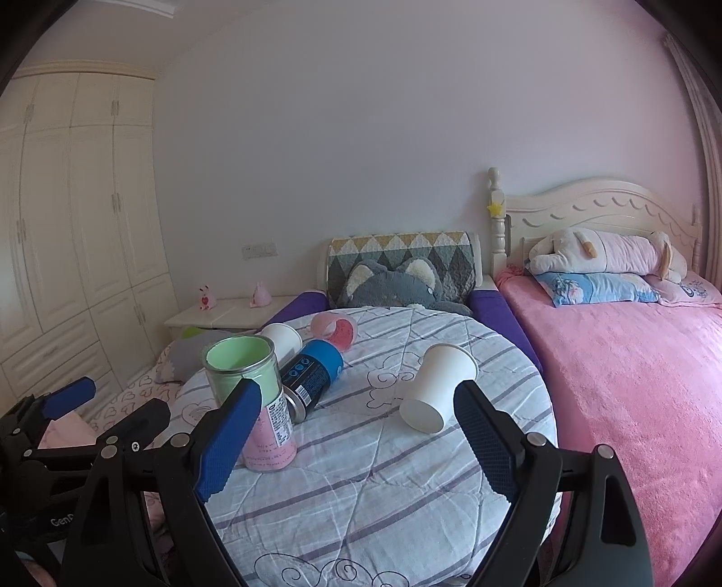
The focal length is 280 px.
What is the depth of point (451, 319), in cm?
53.1
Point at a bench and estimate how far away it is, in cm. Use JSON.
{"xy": [383, 496], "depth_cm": 20.6}
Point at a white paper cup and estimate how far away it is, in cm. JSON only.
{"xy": [438, 389], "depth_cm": 26.8}
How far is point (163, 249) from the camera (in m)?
1.78
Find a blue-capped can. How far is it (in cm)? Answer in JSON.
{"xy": [312, 375], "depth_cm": 33.1}
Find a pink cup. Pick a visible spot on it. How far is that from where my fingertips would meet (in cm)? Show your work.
Where the fingertips would meet: at (358, 386), depth ≈ 12.9 cm
Pink cup: at (337, 329), depth ≈ 46.9 cm
Ahead = object depth - fingertip depth = 46.9 - 12.9 = 34.0 cm
Right of the fingertips ≈ -3.3 cm
Down from the fingertips ≈ -0.3 cm
Distance = √(ahead² + right² + down²) = √(34.0² + (-3.3)² + (-0.3)²) = 34.2 cm
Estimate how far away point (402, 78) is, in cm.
102.2
